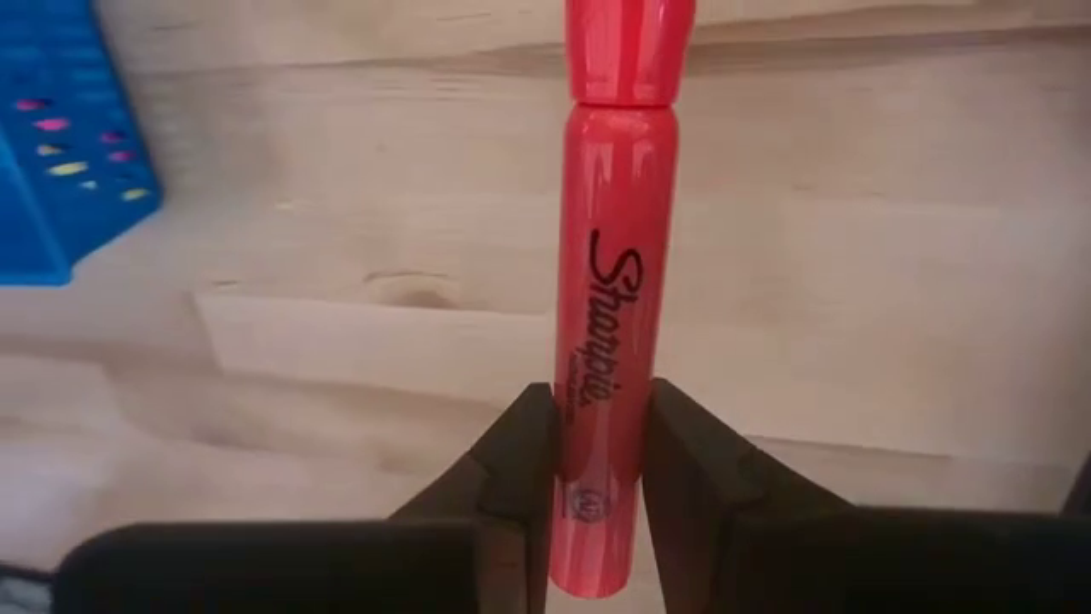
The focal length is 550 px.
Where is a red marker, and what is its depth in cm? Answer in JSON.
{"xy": [617, 290], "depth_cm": 8.3}
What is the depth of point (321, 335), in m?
0.246
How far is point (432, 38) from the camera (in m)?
0.179
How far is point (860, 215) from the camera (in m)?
0.173
